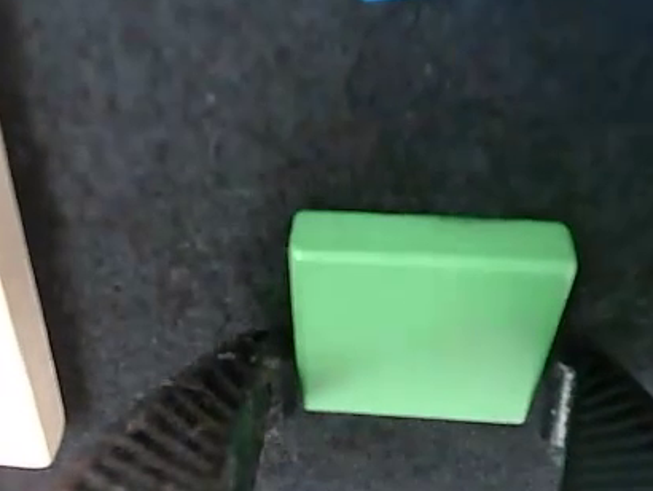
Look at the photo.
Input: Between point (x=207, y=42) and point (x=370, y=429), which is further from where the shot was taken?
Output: point (x=370, y=429)
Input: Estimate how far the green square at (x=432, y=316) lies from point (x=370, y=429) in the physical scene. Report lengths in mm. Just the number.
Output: 44
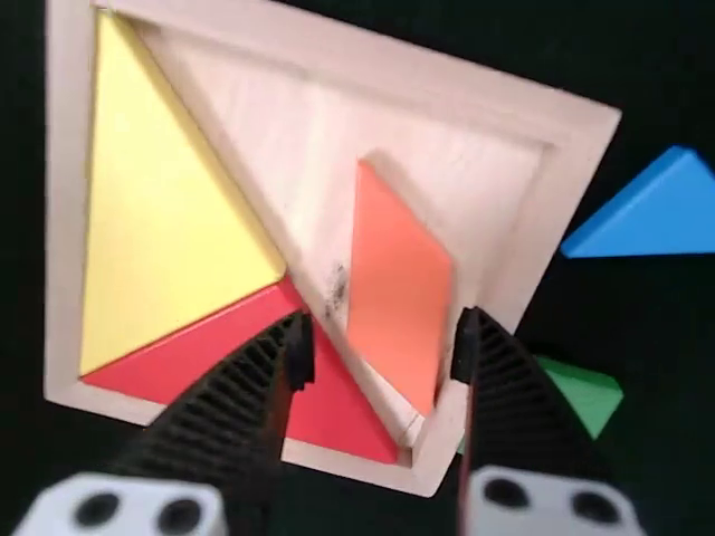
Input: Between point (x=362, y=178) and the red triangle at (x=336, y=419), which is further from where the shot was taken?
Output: red triangle at (x=336, y=419)
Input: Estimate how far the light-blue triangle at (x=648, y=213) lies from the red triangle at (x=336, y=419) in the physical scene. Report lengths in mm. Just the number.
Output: 98
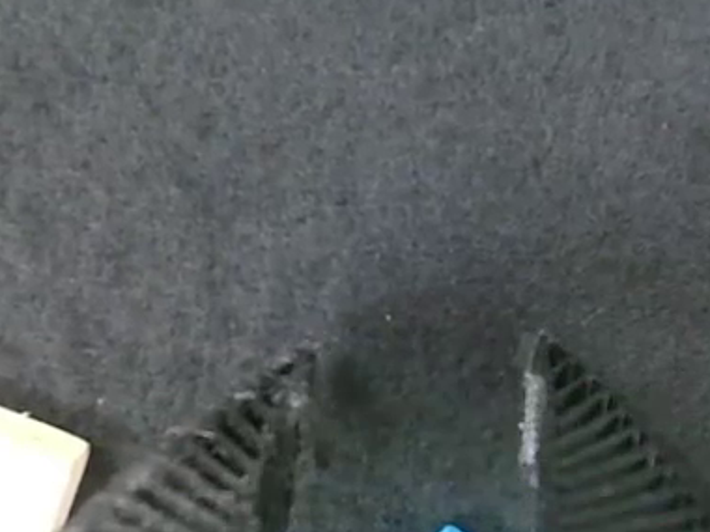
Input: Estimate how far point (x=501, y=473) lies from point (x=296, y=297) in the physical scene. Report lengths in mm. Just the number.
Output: 42
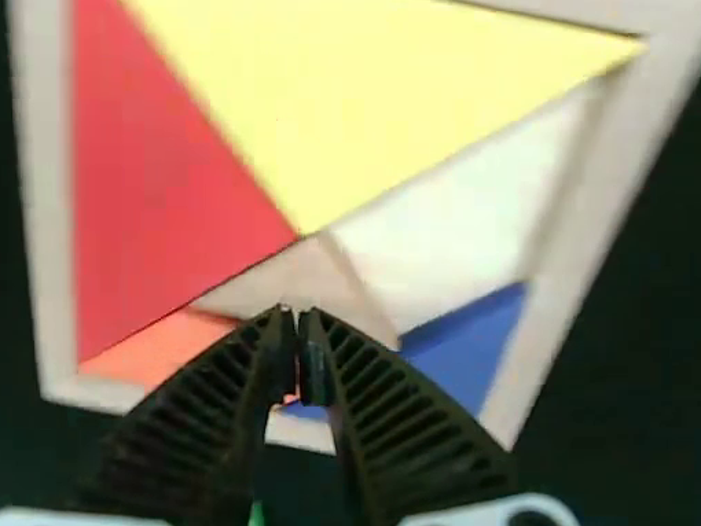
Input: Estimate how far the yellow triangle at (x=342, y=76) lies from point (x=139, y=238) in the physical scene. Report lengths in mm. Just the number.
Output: 60
